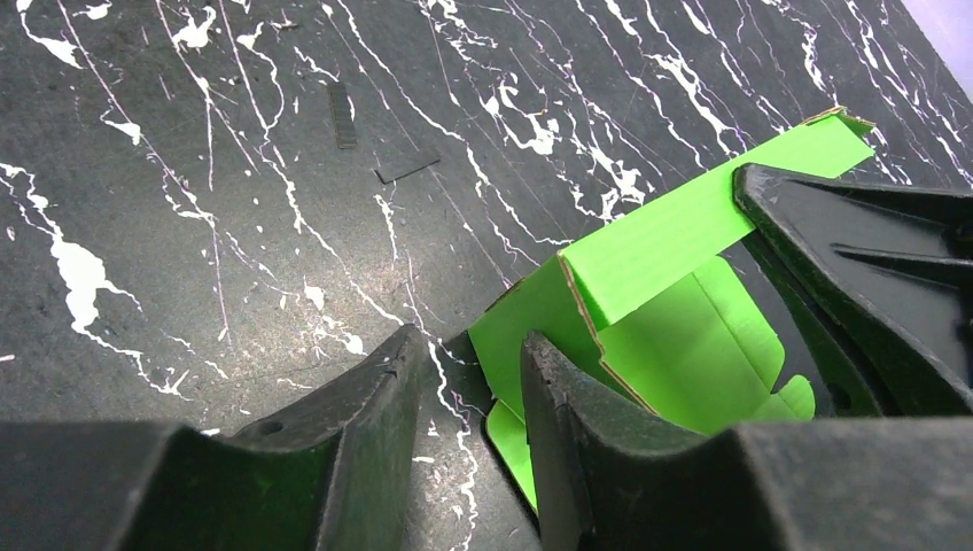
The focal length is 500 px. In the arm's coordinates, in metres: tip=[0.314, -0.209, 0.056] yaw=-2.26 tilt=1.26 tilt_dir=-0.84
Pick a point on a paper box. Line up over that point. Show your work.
Paper box: pixel (637, 301)
Where the gripper would land: (423, 362)
Gap right in the picture ≈ 0.031 m
Gap up in the picture ≈ 0.005 m
Picture right, in the arm's axes = (cos(yaw), sin(yaw)) = (cos(-2.26), sin(-2.26)) = (-0.636, -0.772)
Picture up, in the arm's axes = (-sin(yaw), cos(yaw)) = (0.772, -0.636)
Move = gap right · picture right + gap up · picture up = 0.031 · (-0.636, -0.772) + 0.005 · (0.772, -0.636) = (-0.016, -0.027) m
New position = tip + move = (0.314, -0.209) + (-0.016, -0.027) = (0.298, -0.236) m
Distance to move = √((-0.016)² + (-0.027)²) = 0.031 m
Lined up already (within 0.02 m)? 0.031 ≥ 0.02, so no
